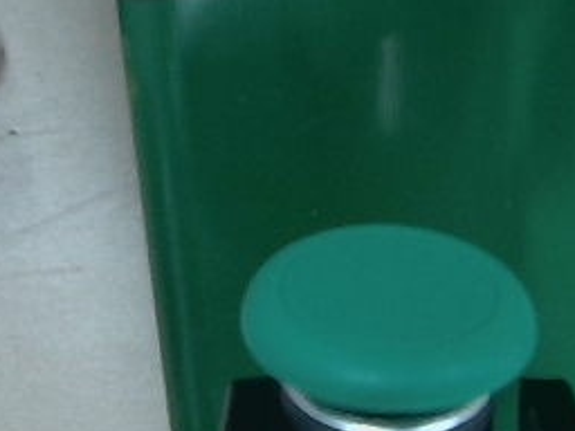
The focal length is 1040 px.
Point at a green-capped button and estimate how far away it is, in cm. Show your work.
Location: (387, 322)
Endpoints: (241, 319), (535, 319)
Size in the image = 535 - 241 = 294 px
Real size ~ 3.9 cm
Distance from the camera = focal length * real size / size in the image = 1040 * 3.9 / 294 = 13.8 cm
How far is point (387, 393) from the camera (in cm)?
12.7
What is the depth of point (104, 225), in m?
0.28
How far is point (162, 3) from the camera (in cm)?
18.7
